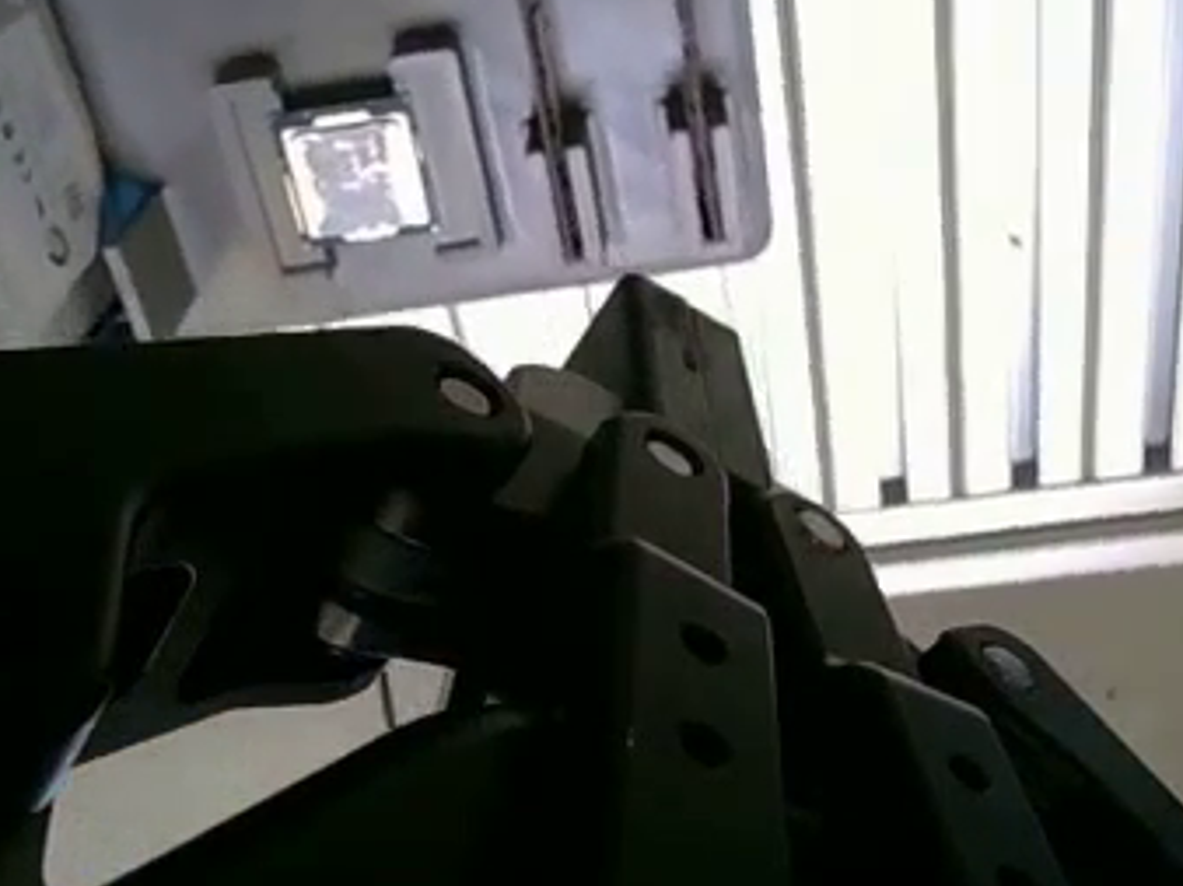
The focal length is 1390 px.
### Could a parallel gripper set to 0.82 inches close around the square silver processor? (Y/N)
N

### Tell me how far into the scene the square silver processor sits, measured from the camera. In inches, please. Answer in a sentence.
It's 13.9 inches away.

